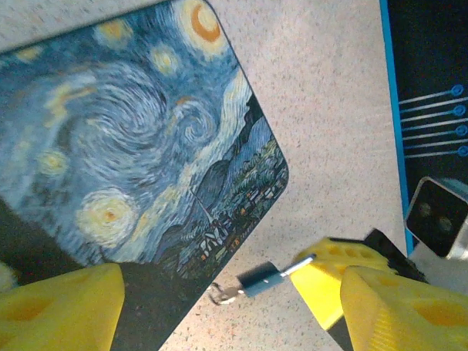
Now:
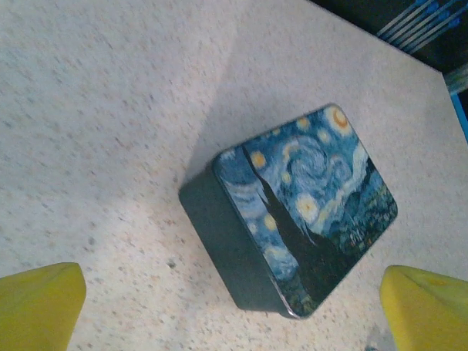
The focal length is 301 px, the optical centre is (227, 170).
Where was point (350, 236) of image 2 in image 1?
[201, 245]
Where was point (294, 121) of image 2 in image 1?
[90, 27]
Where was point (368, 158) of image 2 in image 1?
[252, 97]
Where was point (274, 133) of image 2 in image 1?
[23, 59]
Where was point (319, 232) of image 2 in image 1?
[134, 258]
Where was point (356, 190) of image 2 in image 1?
[222, 157]
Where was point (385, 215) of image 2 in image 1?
[269, 191]
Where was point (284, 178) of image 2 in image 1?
[48, 166]
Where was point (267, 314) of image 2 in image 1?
hidden
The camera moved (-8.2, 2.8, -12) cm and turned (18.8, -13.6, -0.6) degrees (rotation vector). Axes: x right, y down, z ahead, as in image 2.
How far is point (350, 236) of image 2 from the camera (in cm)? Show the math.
Same point in image 1: (201, 245)
Lens distortion: small
With the camera's turn undone = (201, 245) rotated by (-18.8, 13.6, 0.6) degrees = (274, 366)
Disparity in y = 366 − 236 = 130 px
Pixels from centre = 366 − 170 = 196 px
Depth = (focal length × move down − pixels from centre × move ahead) ÷ disparity = (301 × 2.8 − 196 × (-12)) ÷ 130 = (842.8 − (-2352)) ÷ 130 = 3194.8 ÷ 130 = 24.6 cm
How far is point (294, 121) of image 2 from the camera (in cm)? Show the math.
Same point in image 1: (90, 27)
Lens distortion: small
With the camera's turn undone = (90, 27) rotated by (-18.8, 13.6, 0.6) degrees = (178, 140)
Disparity in x = 178 − 294 = -116 px
Pixels from centre = 178 − 227 = -49 px
Depth = (focal length × move right − pixels from centre × move ahead) ÷ disparity = (301 × (-8.2) − (-49) × (-12)) ÷ (-116) = (-2468.2 − 588) ÷ (-116) = -3056.2 ÷ (-116) = 26.3 cm
